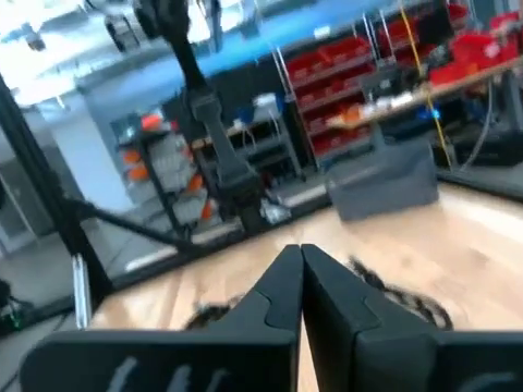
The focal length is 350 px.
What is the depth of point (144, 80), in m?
4.462
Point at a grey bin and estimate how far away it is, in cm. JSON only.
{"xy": [382, 183], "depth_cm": 60.1}
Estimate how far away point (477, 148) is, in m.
2.835
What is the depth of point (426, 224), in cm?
52.7
